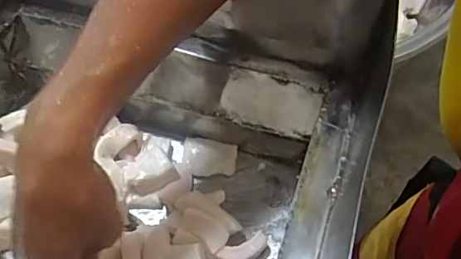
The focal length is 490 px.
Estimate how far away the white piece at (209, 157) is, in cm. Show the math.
Opposite edges: (182, 156), (237, 156)
Real size ≈ 5.1 cm
Apparent size = 237 - 182 = 55 px
Depth = focal length × real size / apparent size = 490 × 5.1 / 55 = 45.4 cm
